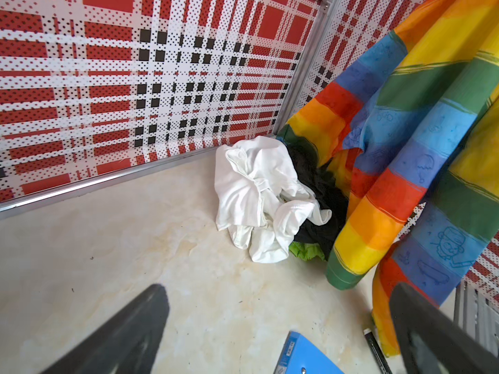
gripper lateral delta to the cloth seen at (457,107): 20.6 cm right
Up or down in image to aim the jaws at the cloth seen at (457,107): Up
